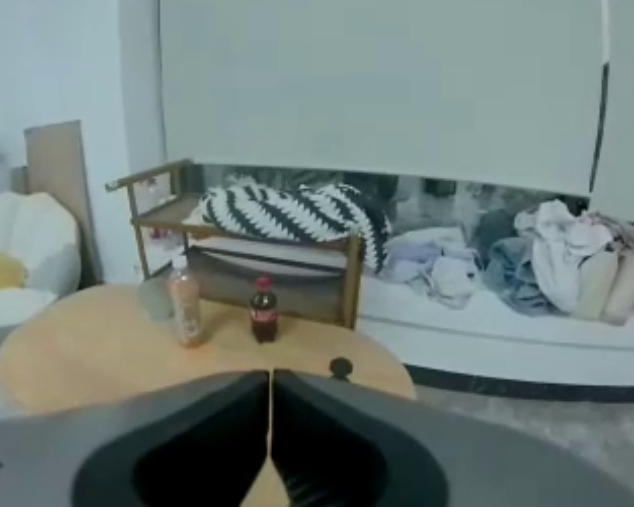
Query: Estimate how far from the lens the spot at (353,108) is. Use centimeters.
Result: 99.5 centimeters
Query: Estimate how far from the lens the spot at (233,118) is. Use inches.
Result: 44.0 inches
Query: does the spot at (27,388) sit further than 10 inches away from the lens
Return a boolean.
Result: True
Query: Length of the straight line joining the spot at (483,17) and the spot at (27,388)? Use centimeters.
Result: 157.9 centimeters
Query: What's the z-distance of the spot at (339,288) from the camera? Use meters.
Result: 0.963 meters
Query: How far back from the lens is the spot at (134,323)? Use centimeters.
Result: 71.7 centimeters
